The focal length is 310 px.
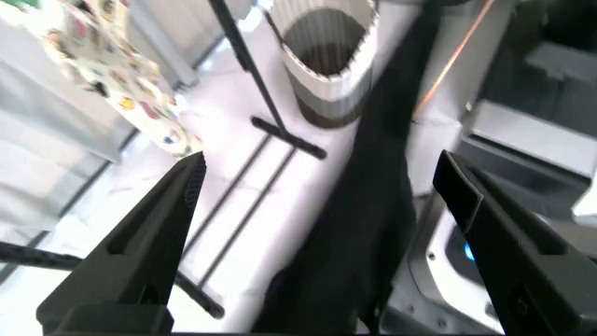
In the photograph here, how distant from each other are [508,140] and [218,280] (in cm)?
104.8

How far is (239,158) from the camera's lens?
1356mm

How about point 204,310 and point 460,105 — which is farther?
point 460,105

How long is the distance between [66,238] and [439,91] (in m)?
1.778

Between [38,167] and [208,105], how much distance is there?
77.1 cm

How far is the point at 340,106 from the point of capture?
42.14 inches

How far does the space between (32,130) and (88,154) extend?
0.242 meters

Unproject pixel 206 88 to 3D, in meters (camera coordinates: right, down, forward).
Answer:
(-0.475, -0.431, 1.584)

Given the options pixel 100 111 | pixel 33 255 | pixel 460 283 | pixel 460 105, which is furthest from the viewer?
pixel 100 111

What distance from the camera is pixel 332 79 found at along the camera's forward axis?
0.876 metres

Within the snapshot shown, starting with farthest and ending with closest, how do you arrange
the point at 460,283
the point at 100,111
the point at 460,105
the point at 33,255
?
the point at 100,111 → the point at 460,105 → the point at 33,255 → the point at 460,283

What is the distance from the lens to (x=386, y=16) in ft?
4.972

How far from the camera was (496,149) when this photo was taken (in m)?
0.373

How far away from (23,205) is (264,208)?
1.026m

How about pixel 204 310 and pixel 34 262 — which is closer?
pixel 34 262

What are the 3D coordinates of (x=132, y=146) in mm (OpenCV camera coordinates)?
(-828, -123, 1517)

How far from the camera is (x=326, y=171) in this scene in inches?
48.77

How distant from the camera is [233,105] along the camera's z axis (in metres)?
1.492

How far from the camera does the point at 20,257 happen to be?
2.011 feet

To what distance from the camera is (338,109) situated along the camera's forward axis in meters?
1.085

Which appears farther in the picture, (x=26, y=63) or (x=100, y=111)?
(x=100, y=111)

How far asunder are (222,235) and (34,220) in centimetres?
85.0

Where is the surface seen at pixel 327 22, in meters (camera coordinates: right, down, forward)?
(0.128, -0.615, 1.257)
